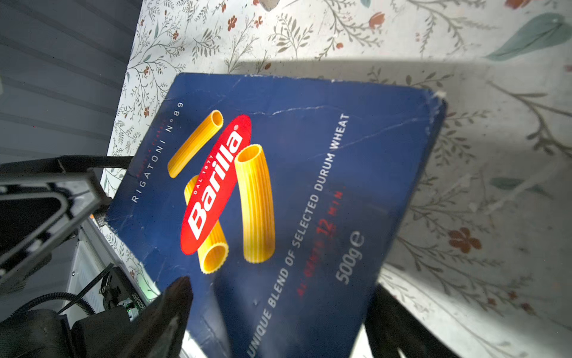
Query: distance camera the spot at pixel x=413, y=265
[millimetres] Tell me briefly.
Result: The depth of the spot at pixel x=413, y=265 is 133mm.
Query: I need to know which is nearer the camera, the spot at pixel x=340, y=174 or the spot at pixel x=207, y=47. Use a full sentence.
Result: Looking at the spot at pixel x=340, y=174 and the spot at pixel x=207, y=47, the camera sits closer to the spot at pixel x=340, y=174.
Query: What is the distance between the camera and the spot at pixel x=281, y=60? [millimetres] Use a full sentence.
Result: Looking through the camera, the spot at pixel x=281, y=60 is about 204mm away.
